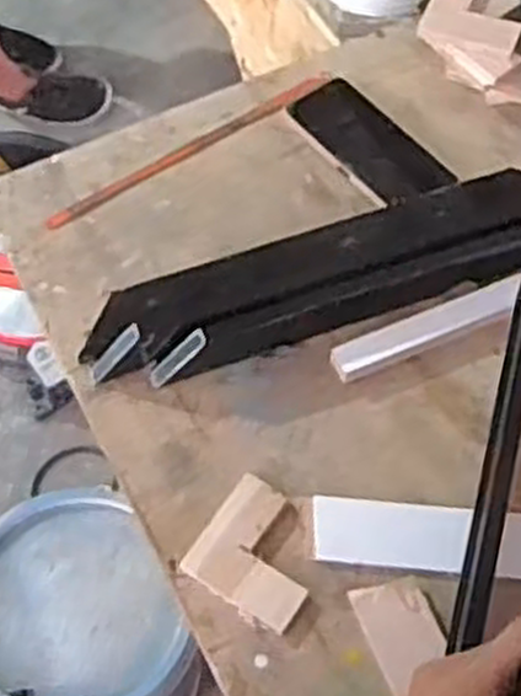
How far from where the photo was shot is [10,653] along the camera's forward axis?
114.1 centimetres

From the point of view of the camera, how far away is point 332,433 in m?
0.76

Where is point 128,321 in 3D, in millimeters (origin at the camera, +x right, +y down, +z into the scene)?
(-105, -20, 785)

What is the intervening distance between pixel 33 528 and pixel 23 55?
1.08 meters

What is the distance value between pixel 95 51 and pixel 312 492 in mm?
1642

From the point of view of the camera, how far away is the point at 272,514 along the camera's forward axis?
0.73 meters

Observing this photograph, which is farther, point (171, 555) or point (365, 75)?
point (365, 75)

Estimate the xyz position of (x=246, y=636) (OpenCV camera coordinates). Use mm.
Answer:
(-10, 206, 689)

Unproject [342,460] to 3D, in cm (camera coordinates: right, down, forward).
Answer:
(6.3, 8.7, 75.2)

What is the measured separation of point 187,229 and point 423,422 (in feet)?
0.90

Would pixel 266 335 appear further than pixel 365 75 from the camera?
No

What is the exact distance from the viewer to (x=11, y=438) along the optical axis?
1.65 m

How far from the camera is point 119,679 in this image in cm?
112.7

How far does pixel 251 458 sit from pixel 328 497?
6.8 centimetres

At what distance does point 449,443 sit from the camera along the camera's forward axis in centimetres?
76.4

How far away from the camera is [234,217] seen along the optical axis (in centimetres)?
88.3

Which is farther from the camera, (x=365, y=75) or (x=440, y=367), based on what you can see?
(x=365, y=75)

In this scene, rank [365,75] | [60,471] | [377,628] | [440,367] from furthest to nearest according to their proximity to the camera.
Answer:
[60,471] → [365,75] → [440,367] → [377,628]

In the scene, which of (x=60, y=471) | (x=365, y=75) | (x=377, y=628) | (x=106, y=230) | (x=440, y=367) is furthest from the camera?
(x=60, y=471)

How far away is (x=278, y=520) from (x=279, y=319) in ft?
0.54

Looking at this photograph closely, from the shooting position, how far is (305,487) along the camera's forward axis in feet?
2.44

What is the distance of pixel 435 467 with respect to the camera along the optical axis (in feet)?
2.50

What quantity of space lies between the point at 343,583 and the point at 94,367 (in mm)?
262
